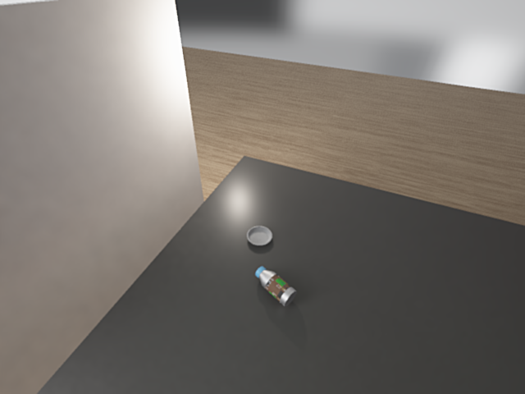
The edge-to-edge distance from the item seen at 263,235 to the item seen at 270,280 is 8.7 cm.
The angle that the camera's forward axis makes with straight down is 49 deg.
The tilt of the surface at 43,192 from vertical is 0 deg.
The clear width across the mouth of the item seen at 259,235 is 7.2 cm.
